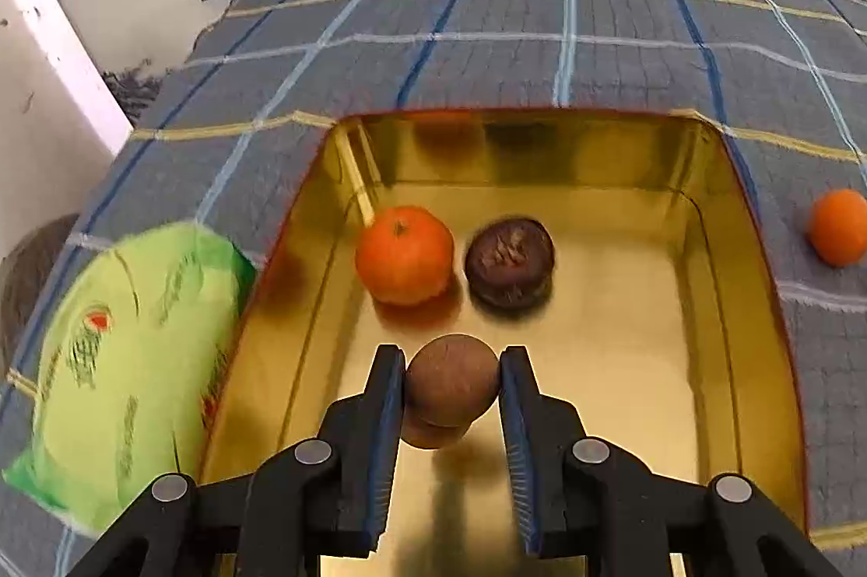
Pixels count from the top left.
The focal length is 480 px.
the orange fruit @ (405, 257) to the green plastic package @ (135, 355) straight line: 4 in.
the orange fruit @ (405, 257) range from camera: 7 in.
